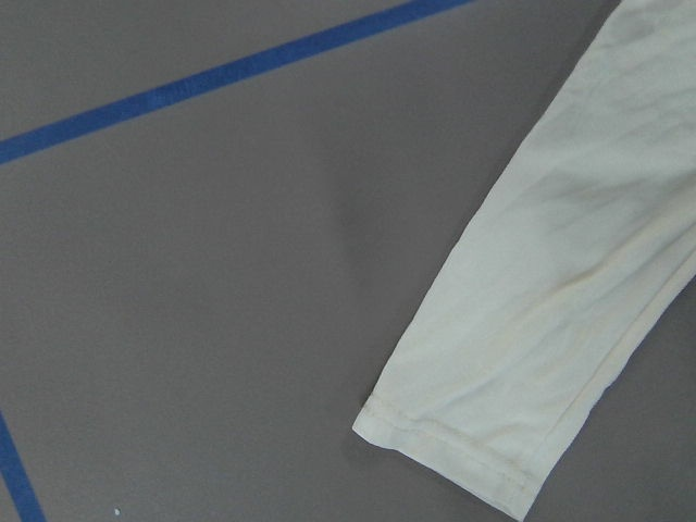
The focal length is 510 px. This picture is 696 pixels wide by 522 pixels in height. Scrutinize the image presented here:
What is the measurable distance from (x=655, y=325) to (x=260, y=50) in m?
0.237

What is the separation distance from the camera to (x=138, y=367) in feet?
0.759

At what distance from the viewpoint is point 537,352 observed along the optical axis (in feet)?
0.806

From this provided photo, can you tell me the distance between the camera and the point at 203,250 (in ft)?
0.770

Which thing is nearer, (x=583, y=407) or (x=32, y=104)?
(x=32, y=104)

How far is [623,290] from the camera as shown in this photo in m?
0.249

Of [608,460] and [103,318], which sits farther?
[608,460]

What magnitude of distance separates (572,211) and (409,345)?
0.104 meters

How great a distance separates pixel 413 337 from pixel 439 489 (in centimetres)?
7.5

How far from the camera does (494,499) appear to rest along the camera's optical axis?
0.244m

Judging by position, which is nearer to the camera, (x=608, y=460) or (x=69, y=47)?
(x=69, y=47)

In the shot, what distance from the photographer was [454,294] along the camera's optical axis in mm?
244

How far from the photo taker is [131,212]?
0.760 feet

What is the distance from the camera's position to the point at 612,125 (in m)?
0.251

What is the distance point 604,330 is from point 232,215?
7.41 inches

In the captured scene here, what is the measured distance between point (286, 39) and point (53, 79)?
0.107m

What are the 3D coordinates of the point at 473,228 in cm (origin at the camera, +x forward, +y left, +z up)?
(24.5, -6.1, 1.7)

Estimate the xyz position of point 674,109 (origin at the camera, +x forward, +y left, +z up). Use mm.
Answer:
(253, -164, 78)

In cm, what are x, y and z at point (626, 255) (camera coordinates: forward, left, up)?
(25.0, -13.7, 0.4)

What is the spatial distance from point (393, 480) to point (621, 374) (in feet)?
0.411

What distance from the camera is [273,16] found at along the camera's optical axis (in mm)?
238
